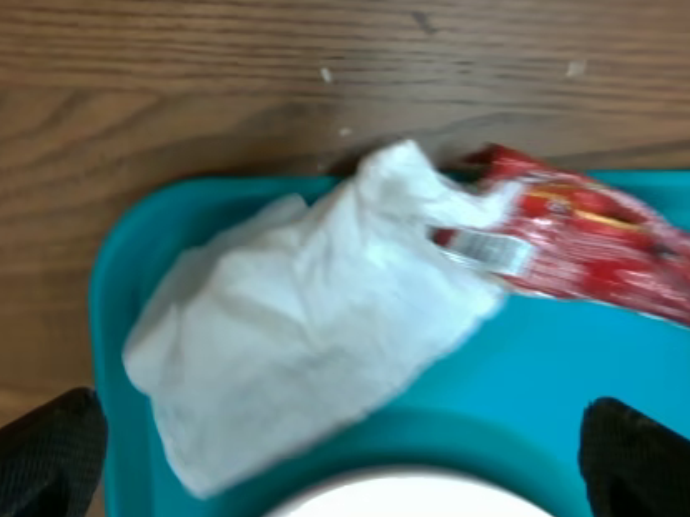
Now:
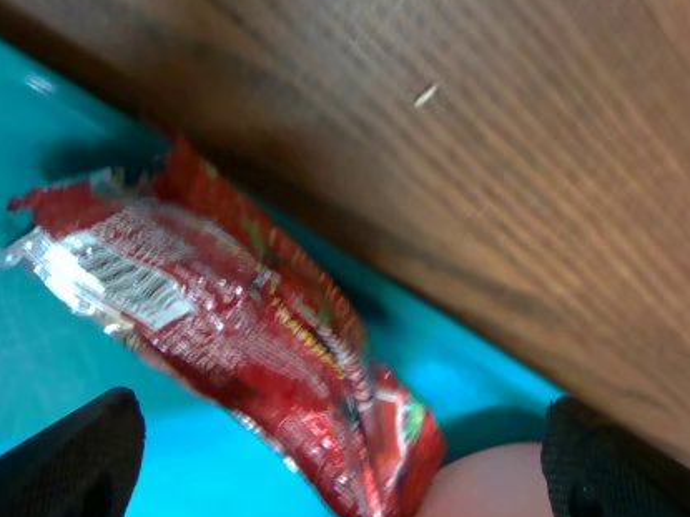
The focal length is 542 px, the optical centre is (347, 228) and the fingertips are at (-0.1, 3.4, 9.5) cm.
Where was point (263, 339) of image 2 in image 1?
[585, 241]
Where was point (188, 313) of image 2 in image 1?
[530, 252]
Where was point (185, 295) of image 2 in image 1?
[524, 240]
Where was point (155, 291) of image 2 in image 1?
[504, 249]
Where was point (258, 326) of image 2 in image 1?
[577, 233]
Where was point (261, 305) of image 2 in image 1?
[570, 218]
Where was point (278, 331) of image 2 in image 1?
[590, 228]
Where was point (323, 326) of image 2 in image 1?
[612, 209]
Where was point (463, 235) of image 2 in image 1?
[659, 122]
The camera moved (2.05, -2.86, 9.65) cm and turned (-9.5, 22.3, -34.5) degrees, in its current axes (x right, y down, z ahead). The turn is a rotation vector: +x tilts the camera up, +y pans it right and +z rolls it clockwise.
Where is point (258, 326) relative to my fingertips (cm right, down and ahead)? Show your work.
Same point in image 1: (577, 233)
Lens distortion: small
With the camera's turn undone = (577, 233) rotated by (9.5, -22.3, 34.5) degrees = (351, 210)
Shift in y = 210 - 326 = -116 px
Pixels from centre = 210 - 228 = -18 px
Depth = (focal length · move down - pixels from centre · move ahead) / shift = (542 · (-2.86) - (-18) · 9.65) / (-116) = (-1550.12 - (-173.7)) / (-116) = -1376.42 / (-116) = 11.9 cm
Right of the camera = (x - centre x) · depth / focal length = (258 - 347) · 11.9 / 542 = -2.0 cm
Down from the camera = (y - centre y) · depth / focal length = (326 - 228) · 11.9 / 542 = 2.2 cm
From the fingertips = (right, down, depth) - fingertips = (-2.0, 2.2, 11.9) - (-0.1, 3.4, 9.5) = (-1.9, -1.2, 2.4) cm
Between the fingers? no
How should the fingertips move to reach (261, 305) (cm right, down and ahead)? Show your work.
Same point in image 1: (570, 218)
Lens distortion: small
With the camera's turn undone = (570, 218) rotated by (9.5, -22.3, 34.5) degrees = (354, 195)
Shift in y = 195 - 305 = -110 px
Pixels from centre = 195 - 228 = -33 px
Depth = (focal length · move down - pixels from centre · move ahead) / shift = (542 · (-2.86) - (-33) · 9.65) / (-110) = (-1550.12 - (-318.45)) / (-110) = -1231.67 / (-110) = 11.2 cm
Right of the camera = (x - centre x) · depth / focal length = (261 - 347) · 11.2 / 542 = -1.8 cm
Down from the camera = (y - centre y) · depth / focal length = (305 - 228) · 11.2 / 542 = 1.6 cm
From the fingertips = (right, down, depth) - fingertips = (-1.8, 1.6, 11.2) - (-0.1, 3.4, 9.5) = (-1.7, -1.8, 1.7) cm
Between the fingers? no
